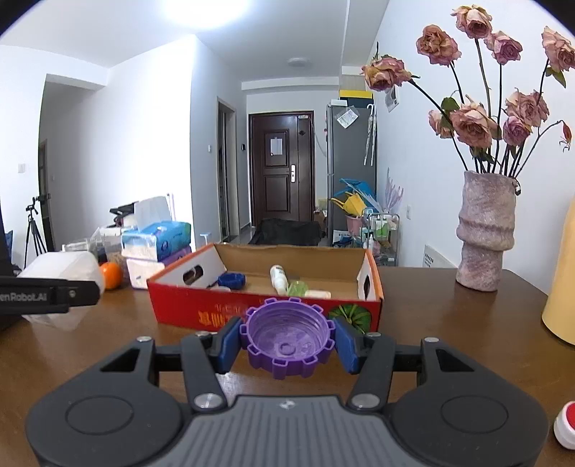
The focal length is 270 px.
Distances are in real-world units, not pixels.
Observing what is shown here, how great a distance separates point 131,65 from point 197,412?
3786mm

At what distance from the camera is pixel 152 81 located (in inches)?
89.45

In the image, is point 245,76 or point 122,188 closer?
point 122,188

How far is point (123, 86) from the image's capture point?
2.305m

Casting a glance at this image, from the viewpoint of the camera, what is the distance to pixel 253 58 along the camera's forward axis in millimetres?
2951

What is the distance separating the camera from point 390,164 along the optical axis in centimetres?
217.5

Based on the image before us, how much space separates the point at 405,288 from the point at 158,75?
10.740 ft

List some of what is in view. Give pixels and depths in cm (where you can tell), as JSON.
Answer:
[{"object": "plastic box", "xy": [61, 268], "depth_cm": 13.7}, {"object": "open red cardboard box", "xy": [179, 307], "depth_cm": 35.2}, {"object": "yellow jug", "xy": [562, 280]}, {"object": "small white bottle", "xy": [277, 278], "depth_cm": 48.5}, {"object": "blue cap", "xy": [231, 279], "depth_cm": 51.4}, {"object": "purple toothed cap", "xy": [287, 337], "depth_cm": 13.4}]

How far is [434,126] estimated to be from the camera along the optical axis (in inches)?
18.15

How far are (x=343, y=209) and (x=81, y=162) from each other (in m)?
3.533

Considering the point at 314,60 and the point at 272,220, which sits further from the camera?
the point at 314,60

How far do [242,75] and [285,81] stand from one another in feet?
2.409

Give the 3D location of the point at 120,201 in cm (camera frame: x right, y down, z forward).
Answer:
(-205.0, -71.0, 274.3)

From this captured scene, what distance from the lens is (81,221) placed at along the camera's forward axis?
291.4 centimetres

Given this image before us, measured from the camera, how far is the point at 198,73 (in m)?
2.397

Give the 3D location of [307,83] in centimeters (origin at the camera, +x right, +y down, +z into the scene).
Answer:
(31.7, -296.1, 380.5)

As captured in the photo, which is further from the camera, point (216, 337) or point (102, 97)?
point (102, 97)

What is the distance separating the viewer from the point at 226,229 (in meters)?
3.865
